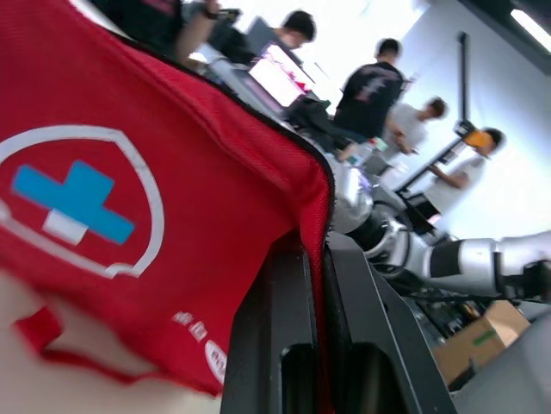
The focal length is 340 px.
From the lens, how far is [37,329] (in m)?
0.18

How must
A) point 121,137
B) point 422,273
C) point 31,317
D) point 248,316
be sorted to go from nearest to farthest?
point 248,316
point 121,137
point 31,317
point 422,273

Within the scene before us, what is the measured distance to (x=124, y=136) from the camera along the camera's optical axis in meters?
0.12

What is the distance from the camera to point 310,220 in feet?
0.25

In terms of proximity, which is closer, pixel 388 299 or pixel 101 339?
pixel 388 299

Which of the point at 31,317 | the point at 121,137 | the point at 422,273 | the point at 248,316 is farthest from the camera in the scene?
the point at 422,273

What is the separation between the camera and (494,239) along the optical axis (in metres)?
0.38

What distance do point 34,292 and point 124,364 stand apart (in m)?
0.07

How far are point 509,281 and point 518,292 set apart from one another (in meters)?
0.01

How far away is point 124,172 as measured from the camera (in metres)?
0.13

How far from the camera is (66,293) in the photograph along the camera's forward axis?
0.631 feet

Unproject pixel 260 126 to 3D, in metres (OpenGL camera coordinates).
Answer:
(-0.004, 0.019, -0.077)

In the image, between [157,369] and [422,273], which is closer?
[157,369]

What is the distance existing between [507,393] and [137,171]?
32.8cm

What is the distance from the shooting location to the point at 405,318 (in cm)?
6.3

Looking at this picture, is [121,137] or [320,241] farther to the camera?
[121,137]

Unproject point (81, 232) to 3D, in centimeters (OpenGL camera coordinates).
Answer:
(-9.2, -1.1, -15.6)

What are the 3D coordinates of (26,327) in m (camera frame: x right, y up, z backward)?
(-0.136, -0.063, -0.179)

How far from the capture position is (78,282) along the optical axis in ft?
0.60

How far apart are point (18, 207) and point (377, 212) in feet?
1.07

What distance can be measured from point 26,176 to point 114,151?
5.1cm

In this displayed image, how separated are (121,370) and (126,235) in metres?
0.11

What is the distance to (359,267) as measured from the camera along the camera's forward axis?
0.07 meters
